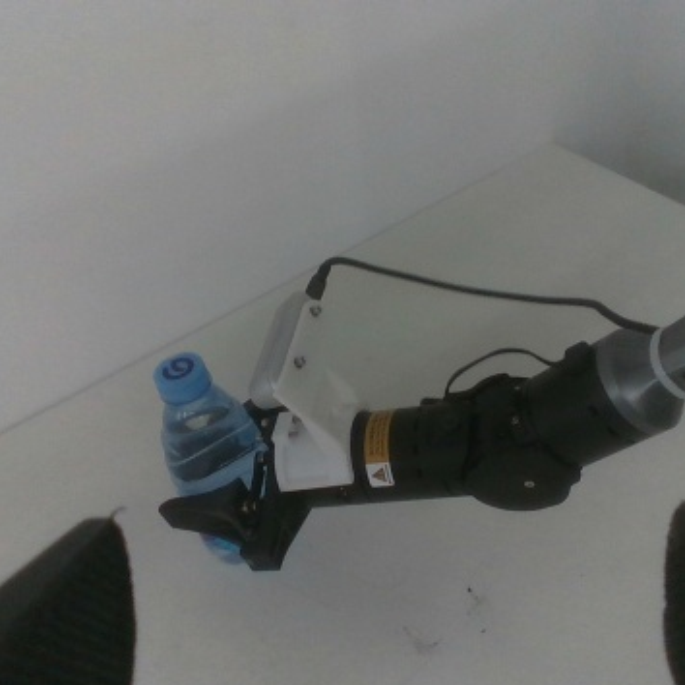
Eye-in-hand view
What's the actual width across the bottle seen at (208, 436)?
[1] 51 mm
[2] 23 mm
[1]

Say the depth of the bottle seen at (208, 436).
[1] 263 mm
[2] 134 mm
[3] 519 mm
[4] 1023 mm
[3]

